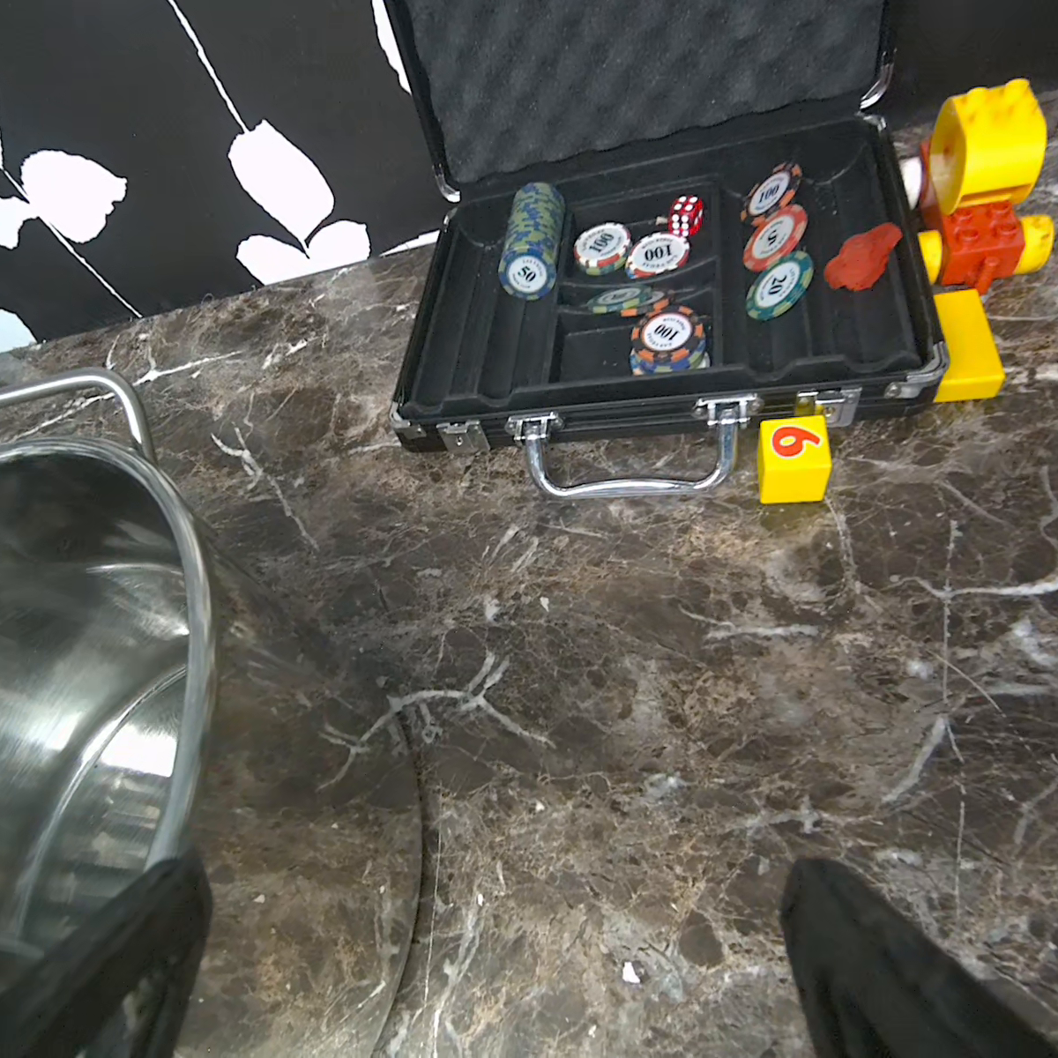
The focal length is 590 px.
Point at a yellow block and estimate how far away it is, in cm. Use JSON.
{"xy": [792, 438], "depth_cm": 27.3}
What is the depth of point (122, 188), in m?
0.523
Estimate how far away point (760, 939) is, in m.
0.223
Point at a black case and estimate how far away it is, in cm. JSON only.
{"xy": [510, 361], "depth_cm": 37.3}
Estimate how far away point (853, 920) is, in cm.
7.7
